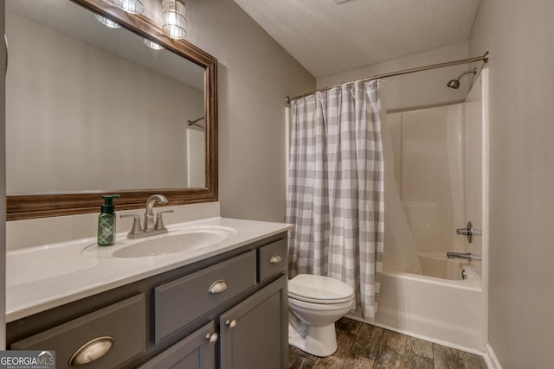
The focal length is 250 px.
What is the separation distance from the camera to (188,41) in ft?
4.53

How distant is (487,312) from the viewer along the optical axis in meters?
1.57

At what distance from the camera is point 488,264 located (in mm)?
1562

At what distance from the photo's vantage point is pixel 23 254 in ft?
2.58

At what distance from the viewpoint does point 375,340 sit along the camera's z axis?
173 cm

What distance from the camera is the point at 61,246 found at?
0.87m

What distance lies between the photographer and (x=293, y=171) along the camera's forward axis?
7.06ft

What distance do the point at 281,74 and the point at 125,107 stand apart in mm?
1467

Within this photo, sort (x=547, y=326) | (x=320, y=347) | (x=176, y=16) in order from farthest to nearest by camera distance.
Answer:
(x=320, y=347) > (x=176, y=16) > (x=547, y=326)

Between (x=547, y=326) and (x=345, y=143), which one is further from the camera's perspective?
(x=345, y=143)

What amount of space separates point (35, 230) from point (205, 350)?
71 cm

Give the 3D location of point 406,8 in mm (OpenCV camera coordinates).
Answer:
(914, -1247, 1740)

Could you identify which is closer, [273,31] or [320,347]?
[320,347]

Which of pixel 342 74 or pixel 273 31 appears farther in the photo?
pixel 342 74

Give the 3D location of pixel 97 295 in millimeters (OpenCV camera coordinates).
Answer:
(-401, 250, 551)

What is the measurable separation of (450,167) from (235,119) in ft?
6.85

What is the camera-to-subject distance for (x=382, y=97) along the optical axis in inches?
73.5

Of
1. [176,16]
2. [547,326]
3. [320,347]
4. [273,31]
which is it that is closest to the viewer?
[547,326]

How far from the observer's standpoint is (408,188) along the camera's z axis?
8.39ft

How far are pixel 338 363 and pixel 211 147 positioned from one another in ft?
5.04

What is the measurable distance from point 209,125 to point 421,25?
1.84 meters

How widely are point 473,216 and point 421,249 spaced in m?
0.69

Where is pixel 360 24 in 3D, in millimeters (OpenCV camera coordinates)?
(653, -1252, 1927)
